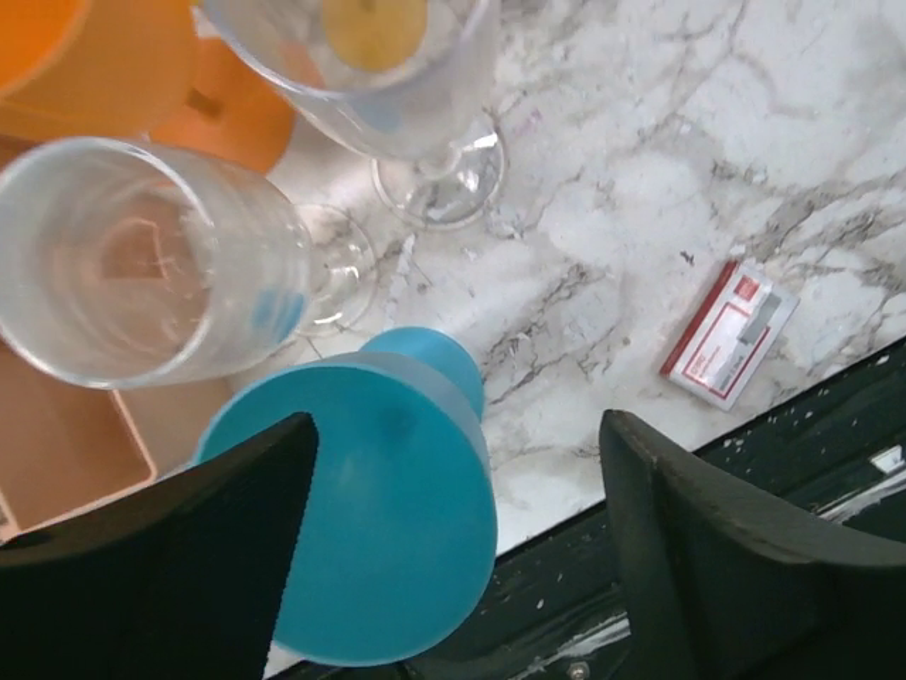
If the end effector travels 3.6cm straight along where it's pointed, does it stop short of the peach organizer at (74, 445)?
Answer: yes
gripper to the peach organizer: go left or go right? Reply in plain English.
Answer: Confirmed: left.
